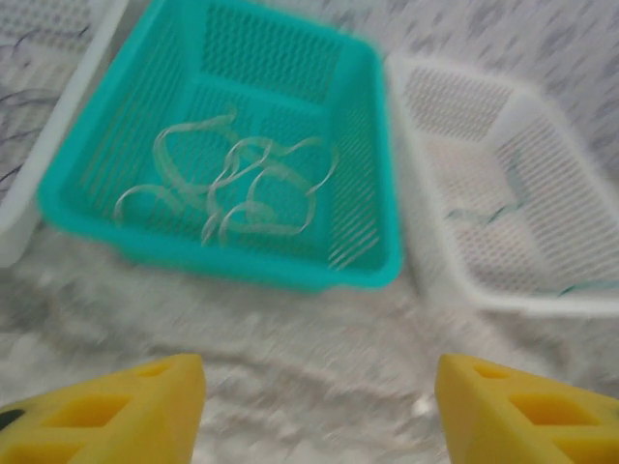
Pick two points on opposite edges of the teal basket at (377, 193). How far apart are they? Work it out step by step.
Real size: about 26.1 cm
Opposite edges: (82, 112), (390, 164)
Size in the image = sqrt((390 - 82)^2 + (164 - 112)^2) = 312 px
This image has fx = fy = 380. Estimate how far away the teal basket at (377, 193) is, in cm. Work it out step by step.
Depth = focal length * real size / size in the image = 380 * 26.1 / 312 = 31.8 cm
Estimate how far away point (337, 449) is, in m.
0.31
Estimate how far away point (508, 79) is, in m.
0.54
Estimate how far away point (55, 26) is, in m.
0.42
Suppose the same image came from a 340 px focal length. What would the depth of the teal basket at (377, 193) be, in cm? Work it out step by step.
Depth = focal length * real size / size in the image = 340 * 26.1 / 312 = 28.4 cm
